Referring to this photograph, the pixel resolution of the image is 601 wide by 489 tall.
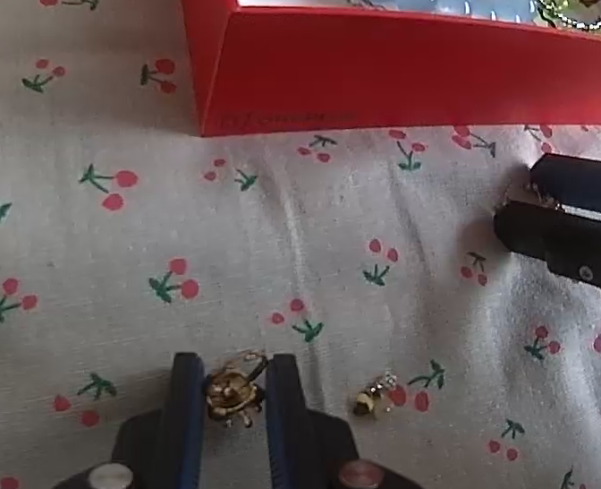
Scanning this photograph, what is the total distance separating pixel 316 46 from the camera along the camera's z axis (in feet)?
0.40

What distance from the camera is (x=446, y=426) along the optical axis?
143 mm

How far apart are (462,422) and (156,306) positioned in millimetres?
89

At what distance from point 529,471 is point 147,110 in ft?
0.50

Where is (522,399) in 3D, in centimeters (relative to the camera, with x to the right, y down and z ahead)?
(6.8, 4.6, 15.2)

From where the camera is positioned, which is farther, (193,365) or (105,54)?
(105,54)

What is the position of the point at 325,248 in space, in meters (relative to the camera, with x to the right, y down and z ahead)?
(0.007, 0.001, 0.150)

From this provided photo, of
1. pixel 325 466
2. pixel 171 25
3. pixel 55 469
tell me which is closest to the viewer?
pixel 325 466

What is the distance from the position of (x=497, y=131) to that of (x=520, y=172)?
1.7 centimetres

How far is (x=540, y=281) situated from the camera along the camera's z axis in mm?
167

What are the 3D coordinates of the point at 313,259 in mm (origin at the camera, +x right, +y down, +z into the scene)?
(3, 4, 148)

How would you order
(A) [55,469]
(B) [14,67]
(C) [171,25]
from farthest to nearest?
(C) [171,25], (B) [14,67], (A) [55,469]

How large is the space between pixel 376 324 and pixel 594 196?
90 mm

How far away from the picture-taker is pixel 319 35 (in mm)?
119

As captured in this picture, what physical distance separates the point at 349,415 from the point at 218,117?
8.6 centimetres

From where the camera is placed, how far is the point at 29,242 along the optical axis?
0.408ft

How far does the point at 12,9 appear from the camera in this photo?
0.15 metres

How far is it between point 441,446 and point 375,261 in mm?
55

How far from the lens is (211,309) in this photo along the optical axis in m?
0.13

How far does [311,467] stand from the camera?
0.08 m

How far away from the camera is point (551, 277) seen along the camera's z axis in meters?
0.17

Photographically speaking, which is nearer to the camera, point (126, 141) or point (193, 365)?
point (193, 365)
